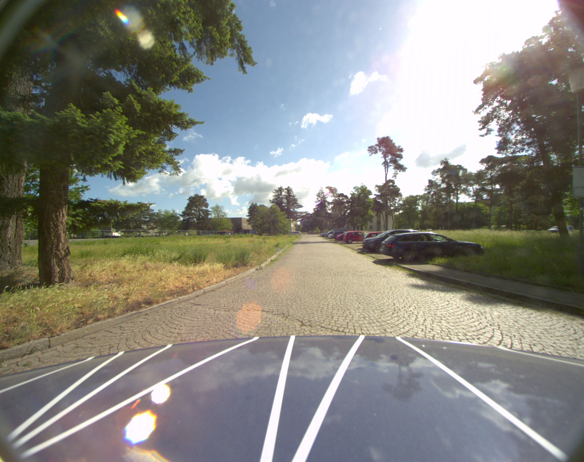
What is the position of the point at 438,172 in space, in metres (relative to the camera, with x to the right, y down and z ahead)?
(39.39, -16.35, 55.71)

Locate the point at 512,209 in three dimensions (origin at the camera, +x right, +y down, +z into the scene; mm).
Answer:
(52446, -5703, 48928)

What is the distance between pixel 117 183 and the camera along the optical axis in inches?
221

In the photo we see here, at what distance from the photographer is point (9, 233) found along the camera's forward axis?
212 inches

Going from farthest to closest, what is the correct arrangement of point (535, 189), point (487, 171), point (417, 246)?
point (487, 171), point (535, 189), point (417, 246)

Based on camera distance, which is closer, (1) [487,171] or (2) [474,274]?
(2) [474,274]

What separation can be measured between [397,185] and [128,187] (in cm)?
7287

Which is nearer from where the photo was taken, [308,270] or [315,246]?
[308,270]

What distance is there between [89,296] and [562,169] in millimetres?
32966

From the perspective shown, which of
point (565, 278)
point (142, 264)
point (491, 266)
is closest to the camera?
point (565, 278)

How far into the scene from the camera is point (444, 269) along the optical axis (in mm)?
8186

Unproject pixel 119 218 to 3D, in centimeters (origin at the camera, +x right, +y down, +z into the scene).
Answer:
(-487, -43, 575)

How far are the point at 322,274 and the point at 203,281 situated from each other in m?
4.25

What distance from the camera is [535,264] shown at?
6.46m

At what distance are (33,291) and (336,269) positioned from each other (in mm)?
8945

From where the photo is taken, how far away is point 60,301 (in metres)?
4.07

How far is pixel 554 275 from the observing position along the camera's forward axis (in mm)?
5618

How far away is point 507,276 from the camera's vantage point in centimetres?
628

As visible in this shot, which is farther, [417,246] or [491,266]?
[417,246]

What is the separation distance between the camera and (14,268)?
5478 mm

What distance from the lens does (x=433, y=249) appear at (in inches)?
387

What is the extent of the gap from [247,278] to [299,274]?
6.67ft

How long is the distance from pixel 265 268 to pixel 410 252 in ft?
23.3
